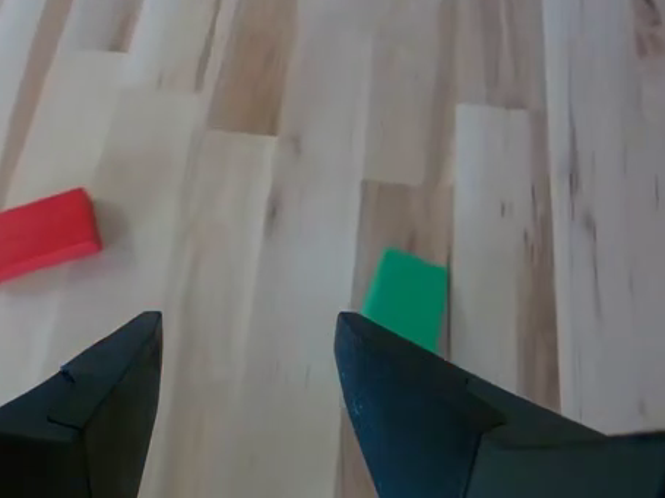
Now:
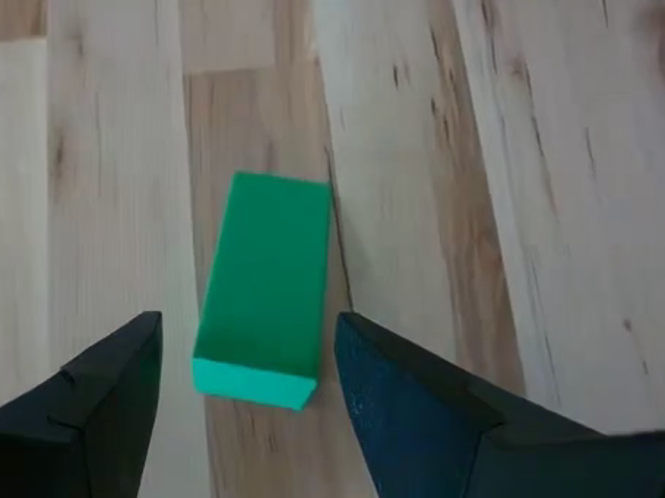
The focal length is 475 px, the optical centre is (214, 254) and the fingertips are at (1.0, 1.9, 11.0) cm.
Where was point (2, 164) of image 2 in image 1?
[235, 210]
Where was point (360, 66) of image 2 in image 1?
[480, 198]
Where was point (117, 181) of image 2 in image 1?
[309, 237]
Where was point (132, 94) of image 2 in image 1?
[327, 184]
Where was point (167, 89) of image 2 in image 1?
[350, 186]
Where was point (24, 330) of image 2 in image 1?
[234, 315]
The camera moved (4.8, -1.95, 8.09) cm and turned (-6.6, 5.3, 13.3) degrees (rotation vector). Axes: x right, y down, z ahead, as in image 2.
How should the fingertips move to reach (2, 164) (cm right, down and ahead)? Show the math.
Match in image 1: (235, 210)
Lens distortion: small
With the camera's turn undone = (235, 210) rotated by (6.6, -5.3, -13.3) degrees = (174, 156)
Parallax in x = 174 - 2 = 172 px
Pixels from centre = 174 - 214 = -40 px
Depth = (focal length * move right - pixels from centre * move ahead) / parallax = (475 * 4.8 - (-40) * 8.09) / 172 = (2280 - (-323.6)) / 172 = 2603.6 / 172 = 15.1 cm
Right of the camera = (x - centre x) * depth / focal length = (2 - 214) * 15.1 / 475 = -6.7 cm
Down from the camera = (y - centre y) * depth / focal length = (164 - 254) * 15.1 / 475 = -2.9 cm
Offset = (right, down, depth) - fingertips = (-6.7, -2.9, 15.1) - (1.0, 1.9, 11.0) = (-7.7, -4.8, 4.1) cm
If I closed now, would that point be between the fingertips? no
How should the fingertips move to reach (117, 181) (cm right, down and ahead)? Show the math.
Match in image 1: (309, 237)
Lens distortion: small
With the camera's turn undone = (309, 237) rotated by (6.6, -5.3, -13.3) degrees = (253, 166)
Parallax in x = 253 - 117 = 136 px
Pixels from centre = 253 - 214 = 39 px
Depth = (focal length * move right - pixels from centre * move ahead) / parallax = (475 * 4.8 - 39 * 8.09) / 136 = (2280 - 315.51) / 136 = 1964.49 / 136 = 14.4 cm
Right of the camera = (x - centre x) * depth / focal length = (117 - 214) * 14.4 / 475 = -2.9 cm
Down from the camera = (y - centre y) * depth / focal length = (181 - 254) * 14.4 / 475 = -2.2 cm
Offset = (right, down, depth) - fingertips = (-2.9, -2.2, 14.4) - (1.0, 1.9, 11.0) = (-3.9, -4.1, 3.4) cm
If I closed now, would that point be between the fingertips? no
